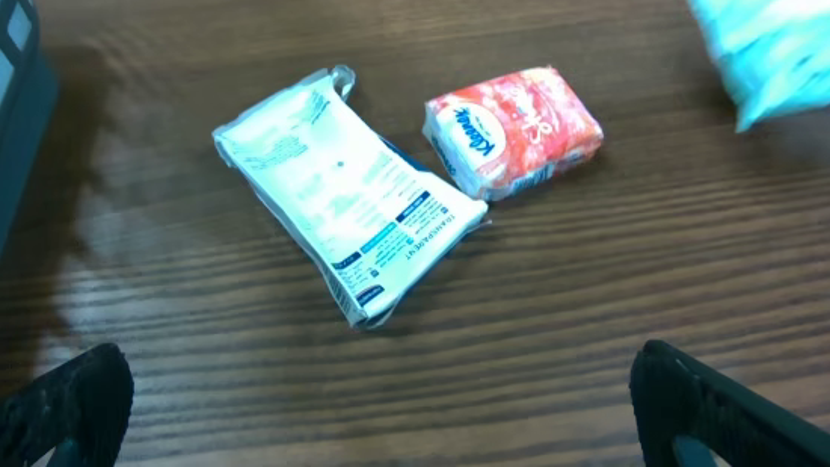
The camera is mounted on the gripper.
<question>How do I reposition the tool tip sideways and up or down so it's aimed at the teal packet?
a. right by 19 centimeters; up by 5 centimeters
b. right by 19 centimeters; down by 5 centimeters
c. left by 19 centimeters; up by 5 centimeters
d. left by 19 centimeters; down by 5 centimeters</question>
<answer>a</answer>
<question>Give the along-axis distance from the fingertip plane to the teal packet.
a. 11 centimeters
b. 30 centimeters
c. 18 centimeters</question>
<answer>c</answer>
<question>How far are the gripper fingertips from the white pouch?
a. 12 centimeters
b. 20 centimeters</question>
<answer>a</answer>
